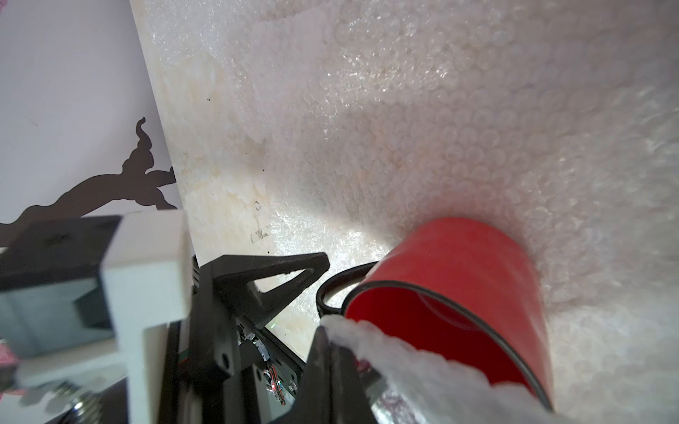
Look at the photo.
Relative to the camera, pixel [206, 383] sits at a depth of 12 centimetres.
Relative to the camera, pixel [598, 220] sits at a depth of 12 centimetres.
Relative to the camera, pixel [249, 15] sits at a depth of 23 centimetres.
